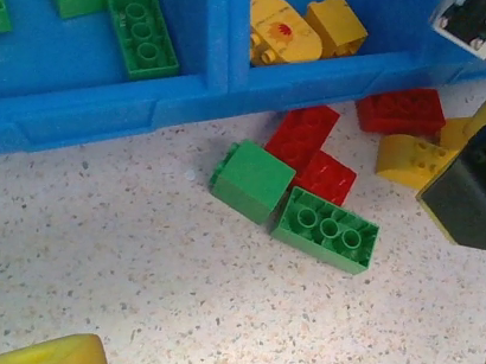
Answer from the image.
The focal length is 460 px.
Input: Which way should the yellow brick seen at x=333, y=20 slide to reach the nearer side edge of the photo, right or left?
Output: right
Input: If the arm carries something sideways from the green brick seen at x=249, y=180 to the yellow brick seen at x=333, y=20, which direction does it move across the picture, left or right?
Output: right
